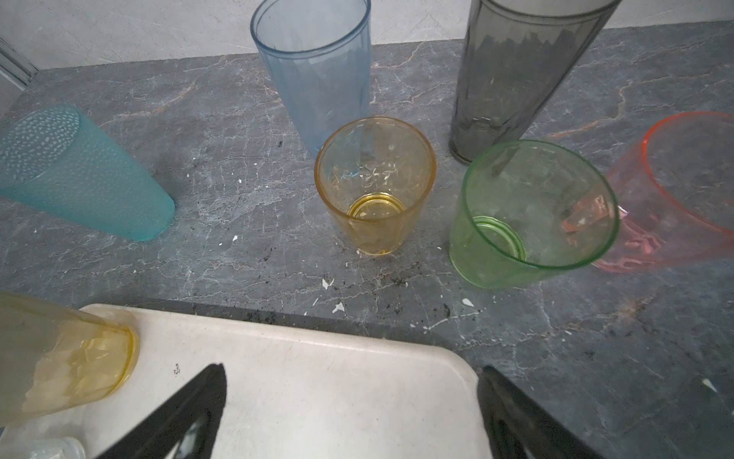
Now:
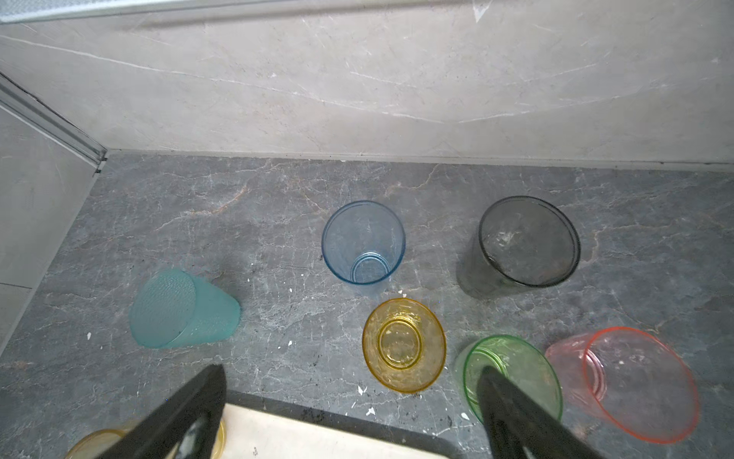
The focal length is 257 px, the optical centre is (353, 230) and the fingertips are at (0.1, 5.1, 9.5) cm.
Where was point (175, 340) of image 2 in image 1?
[35, 183]
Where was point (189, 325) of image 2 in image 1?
[58, 165]
